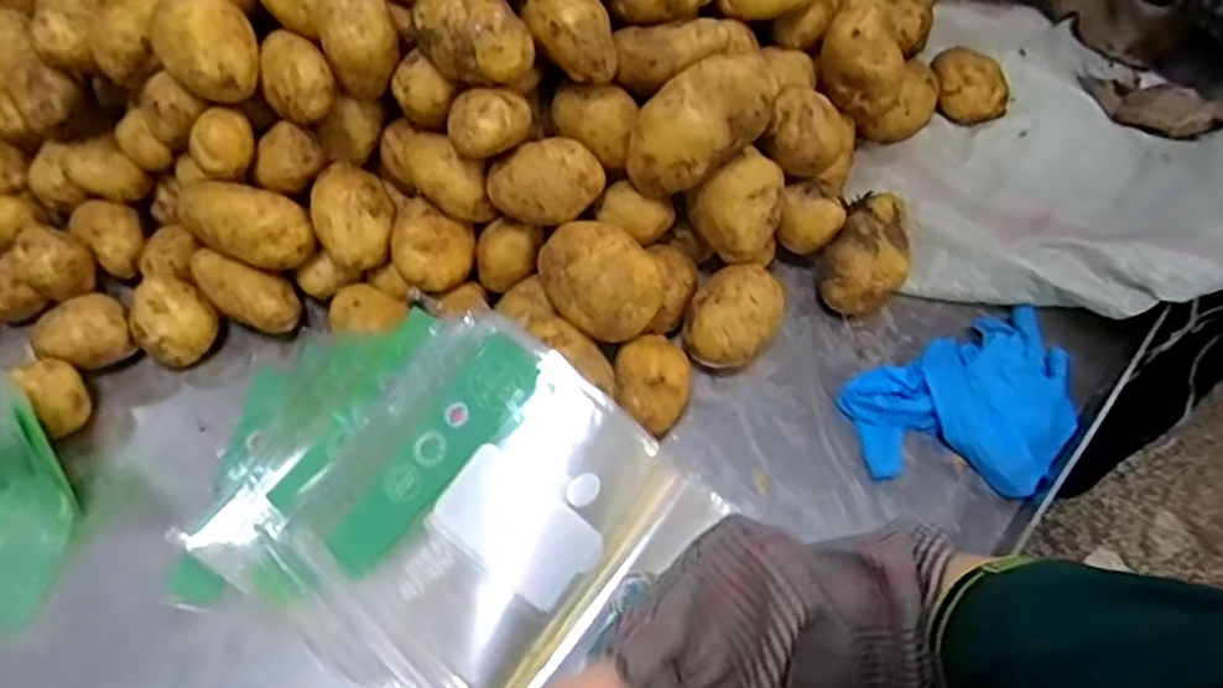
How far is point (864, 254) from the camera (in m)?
0.599
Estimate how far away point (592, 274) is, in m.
0.528
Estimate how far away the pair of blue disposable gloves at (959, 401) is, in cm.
57.4
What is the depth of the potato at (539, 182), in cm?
55.5
